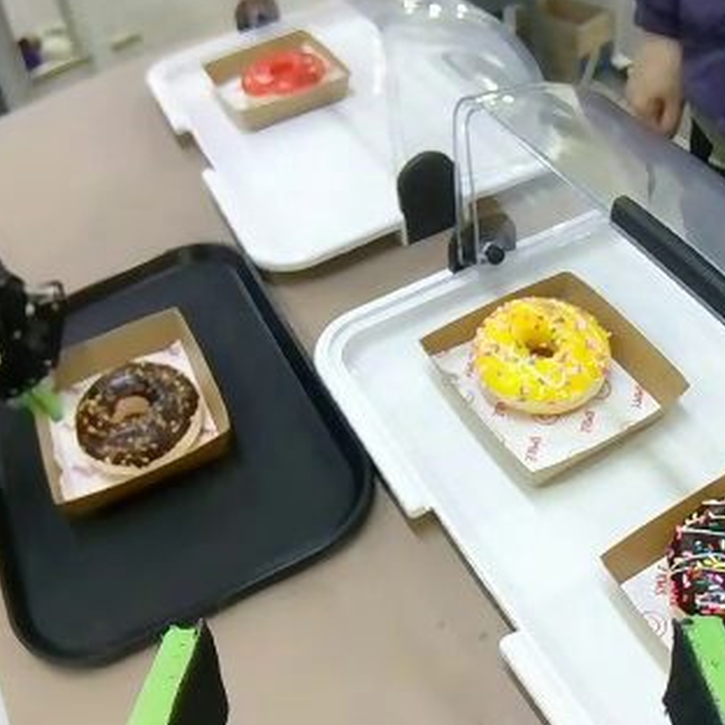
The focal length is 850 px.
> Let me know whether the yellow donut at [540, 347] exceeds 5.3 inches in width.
no
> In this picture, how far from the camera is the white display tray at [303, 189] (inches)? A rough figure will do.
I'd say 30 inches.
